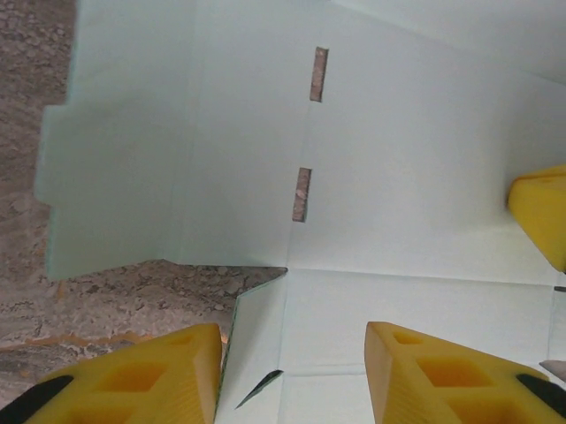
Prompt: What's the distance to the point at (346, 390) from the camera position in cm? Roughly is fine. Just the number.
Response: 14

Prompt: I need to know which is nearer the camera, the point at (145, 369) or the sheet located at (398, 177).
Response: point at (145, 369)

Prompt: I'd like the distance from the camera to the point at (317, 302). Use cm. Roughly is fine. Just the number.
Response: 14

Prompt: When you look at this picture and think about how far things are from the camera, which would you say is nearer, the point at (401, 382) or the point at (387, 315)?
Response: point at (401, 382)

